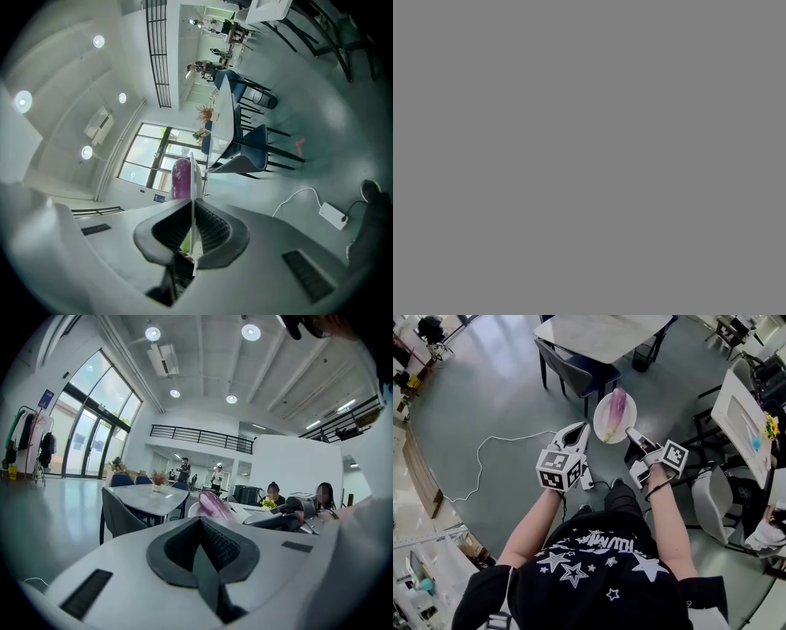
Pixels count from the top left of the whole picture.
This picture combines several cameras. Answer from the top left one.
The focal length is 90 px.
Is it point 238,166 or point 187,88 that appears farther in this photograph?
point 187,88

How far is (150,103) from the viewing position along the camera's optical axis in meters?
5.31

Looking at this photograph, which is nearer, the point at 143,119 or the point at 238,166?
the point at 238,166

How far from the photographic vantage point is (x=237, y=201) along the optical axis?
150.3 cm

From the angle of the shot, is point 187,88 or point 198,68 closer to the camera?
point 198,68

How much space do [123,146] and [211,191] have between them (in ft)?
16.03

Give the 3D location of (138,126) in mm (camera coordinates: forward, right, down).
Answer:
(4924, -3491, -1723)

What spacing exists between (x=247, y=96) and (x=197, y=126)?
3501mm

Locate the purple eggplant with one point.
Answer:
(181,178)

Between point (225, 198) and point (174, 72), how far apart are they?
16.856ft

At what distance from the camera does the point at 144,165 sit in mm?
4298

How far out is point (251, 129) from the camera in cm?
110.9

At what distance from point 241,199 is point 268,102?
5.147ft

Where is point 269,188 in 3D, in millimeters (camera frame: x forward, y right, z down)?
(901, 882, 407)

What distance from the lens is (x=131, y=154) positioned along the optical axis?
4444 millimetres

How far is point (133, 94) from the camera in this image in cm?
454.4

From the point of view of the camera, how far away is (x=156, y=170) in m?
4.26

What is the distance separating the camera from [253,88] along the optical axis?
106.4 centimetres
